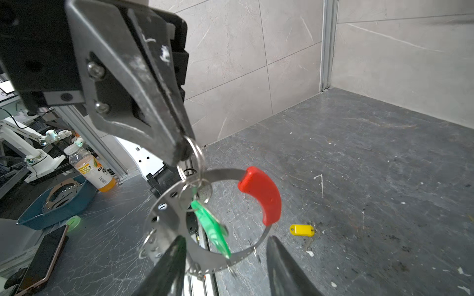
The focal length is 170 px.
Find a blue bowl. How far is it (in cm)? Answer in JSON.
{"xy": [33, 219], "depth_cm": 57.1}
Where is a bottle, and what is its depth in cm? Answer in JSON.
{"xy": [83, 160], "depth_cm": 60.4}
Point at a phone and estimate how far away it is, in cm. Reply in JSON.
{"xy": [40, 269], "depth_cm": 45.0}
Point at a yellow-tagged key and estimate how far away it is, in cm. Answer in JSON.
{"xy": [303, 230], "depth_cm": 35.2}
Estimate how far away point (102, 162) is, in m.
0.757
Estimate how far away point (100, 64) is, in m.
0.085
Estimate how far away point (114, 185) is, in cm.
68.7
